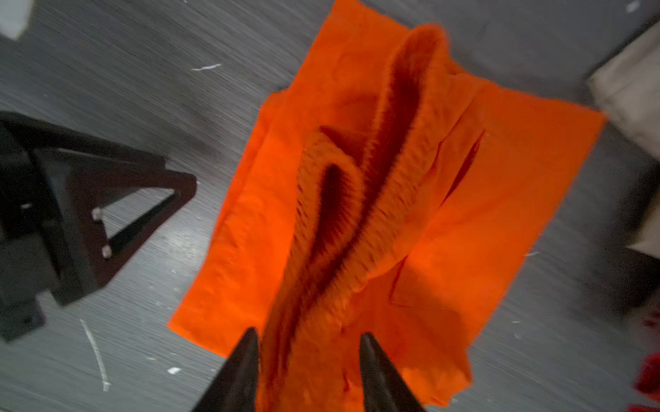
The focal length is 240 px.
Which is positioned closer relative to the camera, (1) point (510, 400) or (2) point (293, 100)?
(2) point (293, 100)

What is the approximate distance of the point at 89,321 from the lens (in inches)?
8.29

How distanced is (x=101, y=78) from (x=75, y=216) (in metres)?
0.142

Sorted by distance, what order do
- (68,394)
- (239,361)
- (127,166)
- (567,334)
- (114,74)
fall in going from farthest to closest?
1. (567,334)
2. (68,394)
3. (114,74)
4. (127,166)
5. (239,361)

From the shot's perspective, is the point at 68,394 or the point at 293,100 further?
the point at 68,394

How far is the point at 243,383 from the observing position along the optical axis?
0.063 m

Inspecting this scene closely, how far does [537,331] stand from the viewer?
0.273 metres

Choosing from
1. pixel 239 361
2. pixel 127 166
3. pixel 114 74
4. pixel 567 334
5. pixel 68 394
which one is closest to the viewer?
pixel 239 361

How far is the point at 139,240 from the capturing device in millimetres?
131

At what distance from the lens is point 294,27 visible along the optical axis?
186mm

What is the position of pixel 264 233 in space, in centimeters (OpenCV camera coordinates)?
(-5.7, 2.2, 20.0)

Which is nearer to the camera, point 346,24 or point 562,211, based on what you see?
point 346,24

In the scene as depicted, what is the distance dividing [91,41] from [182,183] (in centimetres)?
13.3

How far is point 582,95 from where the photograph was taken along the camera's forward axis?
226mm

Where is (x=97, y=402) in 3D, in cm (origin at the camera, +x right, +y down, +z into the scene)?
(-24.1, 19.1, 22.8)

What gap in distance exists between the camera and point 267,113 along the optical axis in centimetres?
19.1

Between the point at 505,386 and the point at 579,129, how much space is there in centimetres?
26.4

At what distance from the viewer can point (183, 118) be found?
0.615 ft

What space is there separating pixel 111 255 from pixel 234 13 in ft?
0.584

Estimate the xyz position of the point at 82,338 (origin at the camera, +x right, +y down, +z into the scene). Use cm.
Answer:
(-24.0, 12.1, 21.3)

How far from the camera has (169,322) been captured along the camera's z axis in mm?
207

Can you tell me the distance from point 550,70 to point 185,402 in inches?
18.00

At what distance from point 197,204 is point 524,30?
0.308 metres
